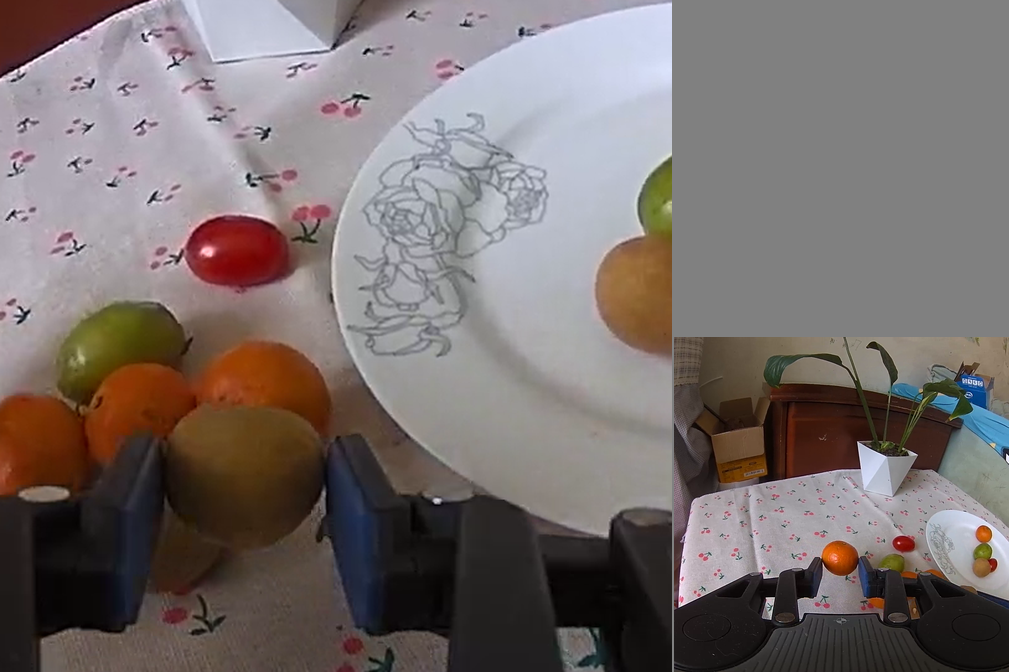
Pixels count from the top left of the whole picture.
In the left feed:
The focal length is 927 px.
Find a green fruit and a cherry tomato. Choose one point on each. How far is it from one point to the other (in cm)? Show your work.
Green fruit: at (119, 348), depth ≈ 23.5 cm
Cherry tomato: at (237, 250), depth ≈ 26.5 cm
Difference in the image plane ≈ 3.9 cm
Depth difference = 26.5 − 23.5 = 3.0 cm
Distance = √(difference in the image plane² + depth difference²) = √(3.9² + 3.0²) = 4.9 cm
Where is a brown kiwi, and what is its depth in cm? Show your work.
Pixel: (246, 474)
Edges: (238, 552), (248, 408)
Size in pixels = √((248 − 238)² + (552 − 408)²) = 144 px
Actual size ≈ 2.2 cm
Distance from the camera = focal length × actual size ÷ size in pixels = 927 × 2.2 ÷ 144 = 14.2 cm
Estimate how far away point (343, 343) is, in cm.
24.2
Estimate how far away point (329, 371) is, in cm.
23.5
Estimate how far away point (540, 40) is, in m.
0.294
